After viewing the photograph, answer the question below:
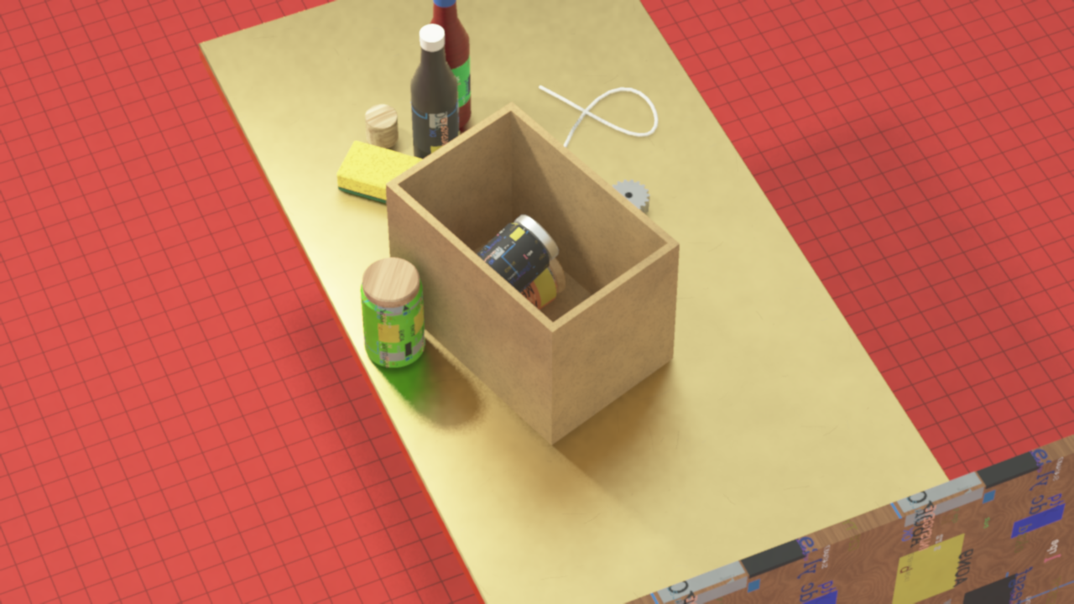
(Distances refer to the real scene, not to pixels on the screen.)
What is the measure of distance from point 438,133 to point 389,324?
324mm

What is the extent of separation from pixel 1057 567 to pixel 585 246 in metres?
0.806

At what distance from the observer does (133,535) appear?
4.403 metres

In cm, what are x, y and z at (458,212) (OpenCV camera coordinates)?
(-9.7, -11.0, 378.8)

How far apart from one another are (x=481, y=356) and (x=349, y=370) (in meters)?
0.911

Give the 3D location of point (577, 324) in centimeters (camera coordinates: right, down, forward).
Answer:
(4.7, 2.6, 354.3)

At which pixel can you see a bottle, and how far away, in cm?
(433, 96), 384.2 cm

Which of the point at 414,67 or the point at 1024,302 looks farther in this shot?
the point at 1024,302

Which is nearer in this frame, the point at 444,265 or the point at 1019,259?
the point at 444,265

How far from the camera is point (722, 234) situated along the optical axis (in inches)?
153.18

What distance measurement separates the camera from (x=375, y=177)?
3.909 m

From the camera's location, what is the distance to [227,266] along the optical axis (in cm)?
471.6

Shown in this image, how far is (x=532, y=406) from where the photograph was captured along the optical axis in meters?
3.667

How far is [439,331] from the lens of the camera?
12.351ft

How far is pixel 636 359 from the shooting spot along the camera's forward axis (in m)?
3.700

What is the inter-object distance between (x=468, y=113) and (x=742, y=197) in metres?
0.377

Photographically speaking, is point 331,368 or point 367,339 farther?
point 331,368

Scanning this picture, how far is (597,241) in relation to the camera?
3734mm
